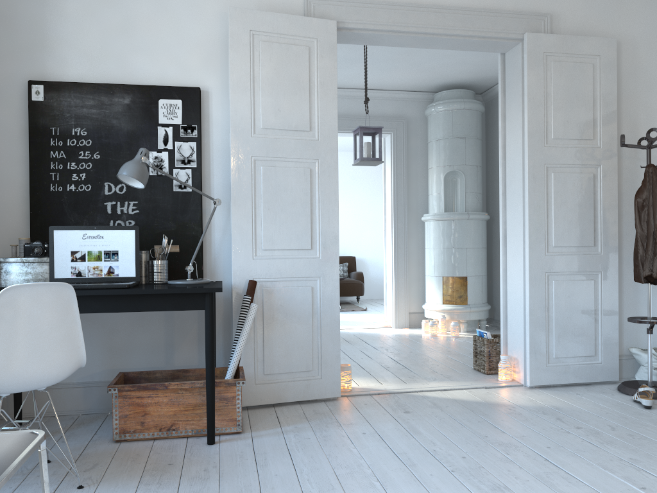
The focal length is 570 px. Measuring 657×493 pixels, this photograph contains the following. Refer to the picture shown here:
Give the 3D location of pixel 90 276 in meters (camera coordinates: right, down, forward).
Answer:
(-1.24, 0.10, 2.96)

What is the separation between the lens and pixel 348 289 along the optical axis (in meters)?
9.78

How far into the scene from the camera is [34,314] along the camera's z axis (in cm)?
208

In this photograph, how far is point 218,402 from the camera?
2874 mm

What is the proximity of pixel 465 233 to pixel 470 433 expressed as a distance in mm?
3720

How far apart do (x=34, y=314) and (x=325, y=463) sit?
1.33 meters

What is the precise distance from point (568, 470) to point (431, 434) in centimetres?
69

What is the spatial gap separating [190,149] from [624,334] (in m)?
3.18

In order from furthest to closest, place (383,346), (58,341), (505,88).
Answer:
(383,346), (505,88), (58,341)

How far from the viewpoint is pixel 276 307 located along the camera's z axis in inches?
133

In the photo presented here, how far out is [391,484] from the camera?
2250 millimetres

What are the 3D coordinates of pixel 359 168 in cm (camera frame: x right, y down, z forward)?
(59, -168, 1082)

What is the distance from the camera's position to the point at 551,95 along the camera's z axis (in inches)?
149

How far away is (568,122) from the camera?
379 cm

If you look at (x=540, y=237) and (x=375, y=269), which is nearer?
(x=540, y=237)

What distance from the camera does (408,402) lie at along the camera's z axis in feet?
11.3

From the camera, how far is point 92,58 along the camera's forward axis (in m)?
3.32

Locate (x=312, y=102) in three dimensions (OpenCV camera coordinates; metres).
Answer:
(-0.10, -0.94, 3.47)

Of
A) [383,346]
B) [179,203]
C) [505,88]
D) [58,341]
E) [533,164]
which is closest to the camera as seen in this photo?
[58,341]

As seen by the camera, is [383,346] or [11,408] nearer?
[11,408]

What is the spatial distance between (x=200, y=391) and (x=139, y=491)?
691 mm

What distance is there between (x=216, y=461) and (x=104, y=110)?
2068mm
